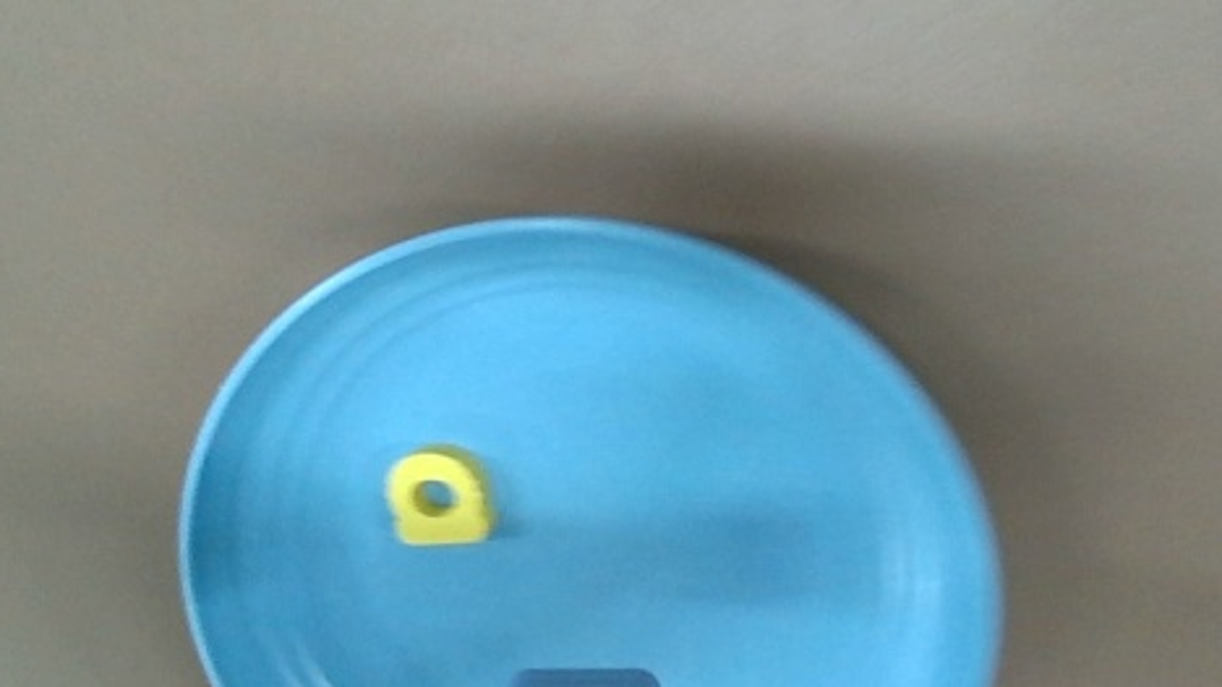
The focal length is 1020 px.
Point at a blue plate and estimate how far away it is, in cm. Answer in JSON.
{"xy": [737, 505], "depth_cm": 25.0}
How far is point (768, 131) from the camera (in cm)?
22.4
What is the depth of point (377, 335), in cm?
24.1
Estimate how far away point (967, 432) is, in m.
0.24
